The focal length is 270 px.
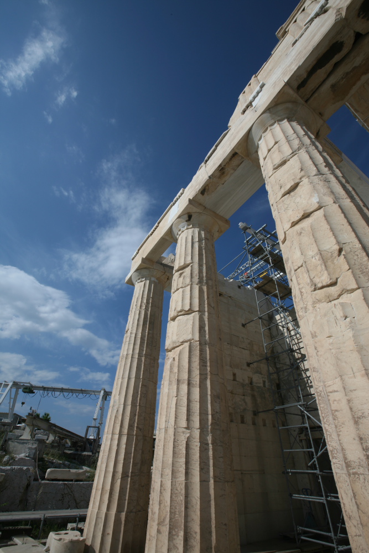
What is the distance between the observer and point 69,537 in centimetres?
647

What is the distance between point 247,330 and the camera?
13.2 meters

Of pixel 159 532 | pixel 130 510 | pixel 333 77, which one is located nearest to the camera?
pixel 159 532

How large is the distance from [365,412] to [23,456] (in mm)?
16430

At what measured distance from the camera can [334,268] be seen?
336 centimetres

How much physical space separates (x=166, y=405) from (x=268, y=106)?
6747mm

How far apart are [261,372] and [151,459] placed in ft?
20.8

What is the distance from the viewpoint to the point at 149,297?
1079 centimetres

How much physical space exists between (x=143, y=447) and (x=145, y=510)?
1.43m

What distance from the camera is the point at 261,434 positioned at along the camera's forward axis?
10688mm

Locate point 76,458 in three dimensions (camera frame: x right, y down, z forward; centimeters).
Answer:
(-736, 1244, 1875)

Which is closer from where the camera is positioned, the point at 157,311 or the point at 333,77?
the point at 333,77

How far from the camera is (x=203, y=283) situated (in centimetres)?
705

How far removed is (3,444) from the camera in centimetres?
1436

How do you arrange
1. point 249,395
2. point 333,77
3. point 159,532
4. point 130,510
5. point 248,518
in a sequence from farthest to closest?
point 249,395, point 248,518, point 130,510, point 333,77, point 159,532

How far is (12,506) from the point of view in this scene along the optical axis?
10703mm

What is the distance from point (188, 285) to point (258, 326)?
26.6 feet

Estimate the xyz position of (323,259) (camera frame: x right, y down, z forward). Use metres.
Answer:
(1.78, -0.22, 3.52)

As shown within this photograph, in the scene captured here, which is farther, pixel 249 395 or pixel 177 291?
pixel 249 395

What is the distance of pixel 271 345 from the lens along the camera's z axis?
13.7 m

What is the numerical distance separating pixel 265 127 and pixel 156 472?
24.1 ft

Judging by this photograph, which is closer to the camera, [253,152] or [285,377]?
[253,152]

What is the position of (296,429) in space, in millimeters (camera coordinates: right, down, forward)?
(4691, 6445, 11531)
